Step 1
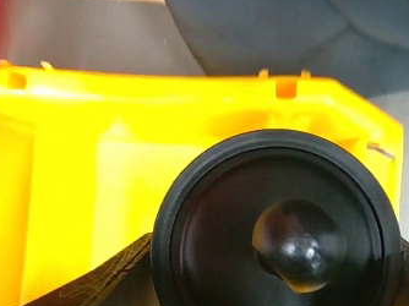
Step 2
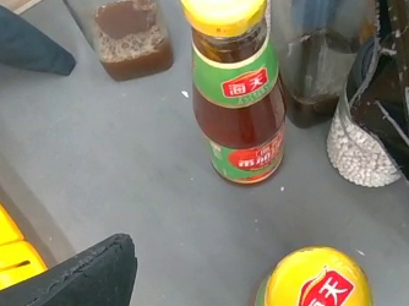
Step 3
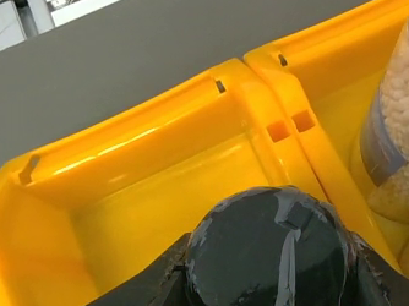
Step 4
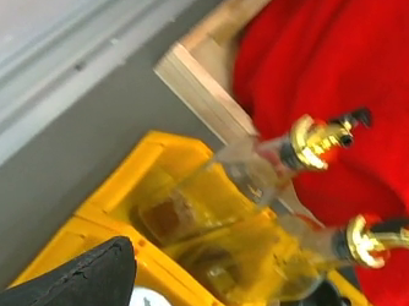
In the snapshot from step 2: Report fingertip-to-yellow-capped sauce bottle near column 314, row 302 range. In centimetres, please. I'd put it at 2.2 centimetres.
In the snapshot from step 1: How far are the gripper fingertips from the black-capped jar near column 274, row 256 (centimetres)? It measures 5.3 centimetres.
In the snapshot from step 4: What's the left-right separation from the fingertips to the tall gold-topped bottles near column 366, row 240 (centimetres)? It comes to 6.0 centimetres to the right.
